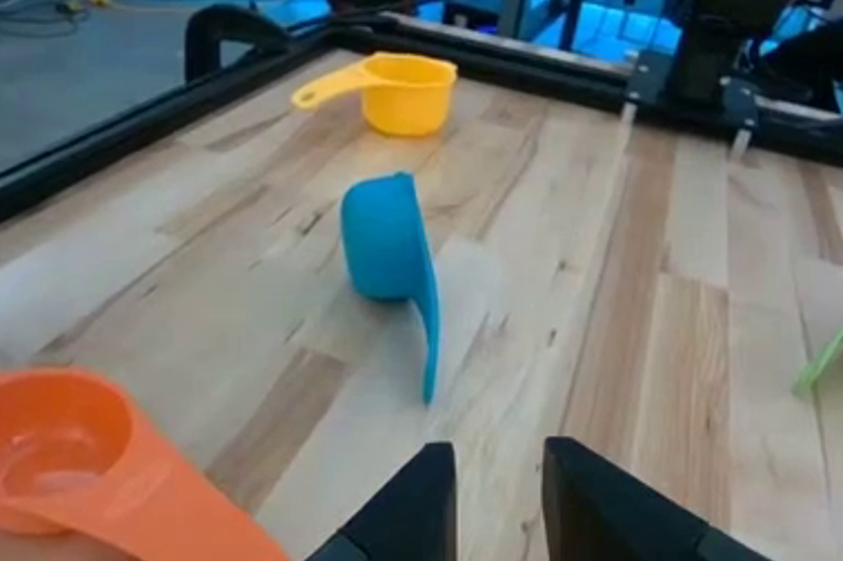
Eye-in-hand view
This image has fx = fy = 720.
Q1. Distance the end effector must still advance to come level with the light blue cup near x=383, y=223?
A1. 25.7 cm

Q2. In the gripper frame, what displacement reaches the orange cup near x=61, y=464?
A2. left by 14.7 cm, down by 7.6 cm, forward by 13.6 cm

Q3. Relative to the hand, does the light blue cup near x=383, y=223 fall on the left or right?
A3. left

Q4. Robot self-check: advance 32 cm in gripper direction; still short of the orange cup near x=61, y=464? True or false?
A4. false

